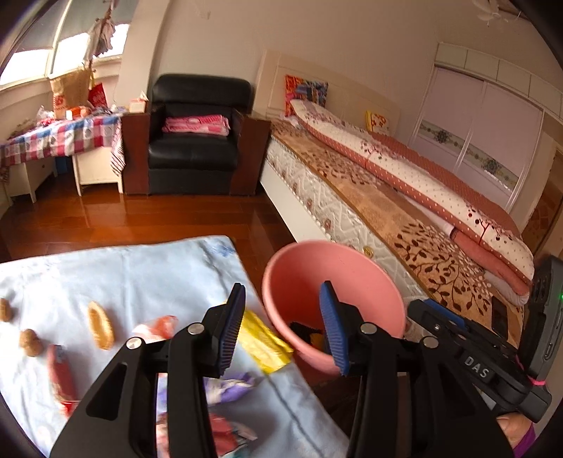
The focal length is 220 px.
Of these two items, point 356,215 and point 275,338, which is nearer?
point 275,338

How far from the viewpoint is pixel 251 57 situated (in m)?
1.395

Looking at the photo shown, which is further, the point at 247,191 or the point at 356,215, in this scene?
the point at 247,191

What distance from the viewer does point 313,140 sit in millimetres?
1218

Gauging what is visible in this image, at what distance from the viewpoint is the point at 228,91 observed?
1.399 m

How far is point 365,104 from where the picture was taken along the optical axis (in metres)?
1.871

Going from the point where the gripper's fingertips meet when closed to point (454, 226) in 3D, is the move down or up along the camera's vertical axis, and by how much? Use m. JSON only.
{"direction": "up", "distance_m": 0.058}

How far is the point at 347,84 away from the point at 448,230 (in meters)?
1.799

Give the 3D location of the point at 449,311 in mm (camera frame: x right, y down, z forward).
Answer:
(163, 77, 154)

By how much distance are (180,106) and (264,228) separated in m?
1.130

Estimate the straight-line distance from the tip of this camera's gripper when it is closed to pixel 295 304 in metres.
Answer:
0.330

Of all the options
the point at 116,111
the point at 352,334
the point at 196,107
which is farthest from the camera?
the point at 196,107

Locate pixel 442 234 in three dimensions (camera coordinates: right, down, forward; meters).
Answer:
(0.555, 0.007, 0.600)

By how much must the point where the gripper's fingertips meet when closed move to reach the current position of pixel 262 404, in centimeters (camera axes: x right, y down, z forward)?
(-2.1, 14.3, 4.1)

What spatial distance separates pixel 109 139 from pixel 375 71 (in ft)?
8.278

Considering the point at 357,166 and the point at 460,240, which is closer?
the point at 460,240

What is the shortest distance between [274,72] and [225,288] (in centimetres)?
183.4

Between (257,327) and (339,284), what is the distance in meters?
0.235

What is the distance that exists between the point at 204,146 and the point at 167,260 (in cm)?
108.0

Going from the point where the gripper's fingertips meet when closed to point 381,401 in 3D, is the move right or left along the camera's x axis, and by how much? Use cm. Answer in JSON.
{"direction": "right", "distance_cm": 2.7}

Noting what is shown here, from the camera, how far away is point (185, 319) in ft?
0.761

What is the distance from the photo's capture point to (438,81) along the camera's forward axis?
1.880 m

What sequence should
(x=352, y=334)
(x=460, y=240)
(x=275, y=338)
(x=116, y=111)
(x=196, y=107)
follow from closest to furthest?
(x=352, y=334) → (x=275, y=338) → (x=460, y=240) → (x=116, y=111) → (x=196, y=107)

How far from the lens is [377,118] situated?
1.955 metres

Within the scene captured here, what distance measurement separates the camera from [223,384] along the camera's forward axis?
16.0cm

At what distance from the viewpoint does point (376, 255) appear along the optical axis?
0.611m

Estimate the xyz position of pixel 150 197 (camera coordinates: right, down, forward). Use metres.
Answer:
(-0.848, -0.228, 1.191)
